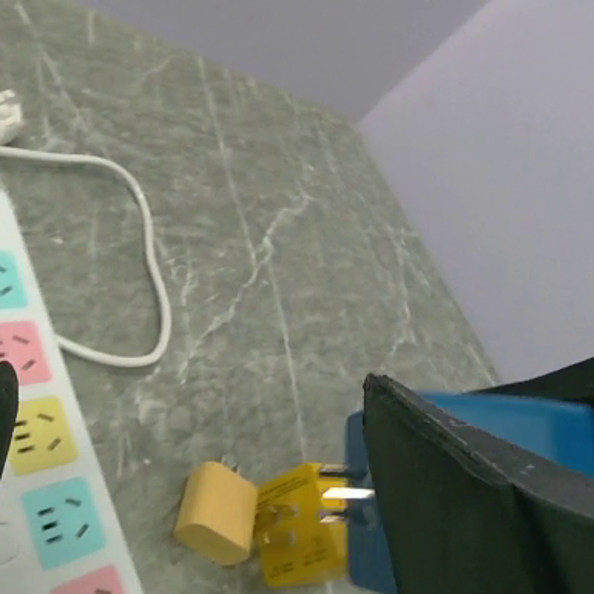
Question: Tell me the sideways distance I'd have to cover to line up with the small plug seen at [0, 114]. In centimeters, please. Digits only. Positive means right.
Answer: -13.7

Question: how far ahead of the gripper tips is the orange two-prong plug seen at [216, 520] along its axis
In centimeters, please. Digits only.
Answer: 4.1

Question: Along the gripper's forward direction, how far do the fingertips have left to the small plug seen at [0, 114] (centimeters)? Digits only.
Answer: 27.0

